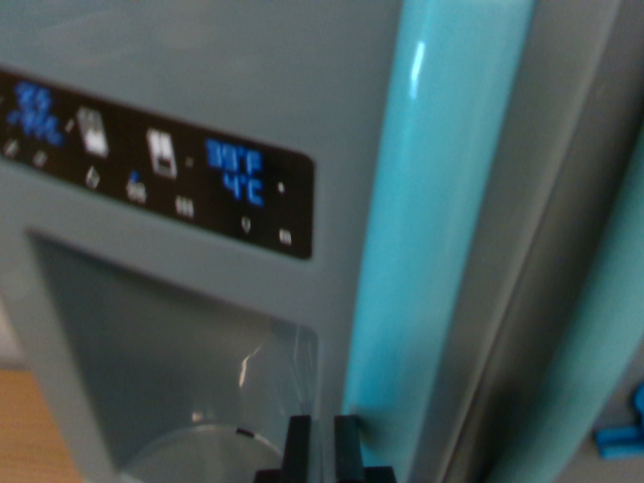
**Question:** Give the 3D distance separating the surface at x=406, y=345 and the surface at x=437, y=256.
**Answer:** 0.024 m

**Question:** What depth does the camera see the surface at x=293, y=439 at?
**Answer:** 0.135 m

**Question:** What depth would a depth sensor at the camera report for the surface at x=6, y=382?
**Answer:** 0.539 m

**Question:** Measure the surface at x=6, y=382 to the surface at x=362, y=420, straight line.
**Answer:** 0.484 m

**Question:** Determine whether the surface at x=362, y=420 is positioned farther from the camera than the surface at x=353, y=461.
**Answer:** yep

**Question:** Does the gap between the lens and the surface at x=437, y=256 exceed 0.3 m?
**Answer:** nope

